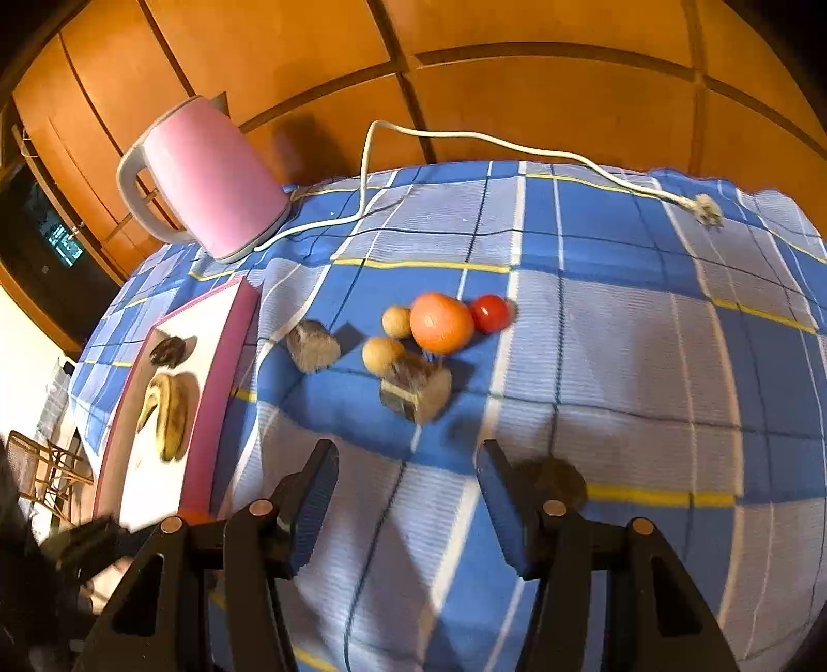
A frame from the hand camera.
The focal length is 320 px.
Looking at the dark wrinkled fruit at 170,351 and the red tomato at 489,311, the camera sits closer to the red tomato.
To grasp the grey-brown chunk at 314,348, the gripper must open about 3.1 cm.
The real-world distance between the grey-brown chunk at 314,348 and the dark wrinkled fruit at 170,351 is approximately 20.3 cm.
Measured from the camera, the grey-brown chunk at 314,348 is 21.0 cm away.
